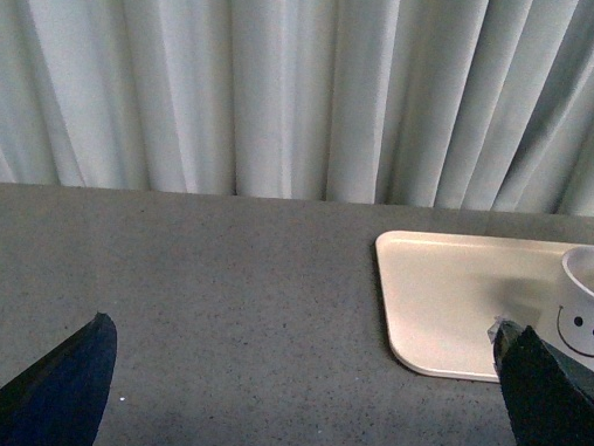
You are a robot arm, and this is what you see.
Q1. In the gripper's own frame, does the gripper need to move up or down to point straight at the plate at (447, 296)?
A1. down

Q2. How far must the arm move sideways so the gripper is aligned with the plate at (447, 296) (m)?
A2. right 0.19 metres

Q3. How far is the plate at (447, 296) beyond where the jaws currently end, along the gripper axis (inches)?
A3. 12 inches

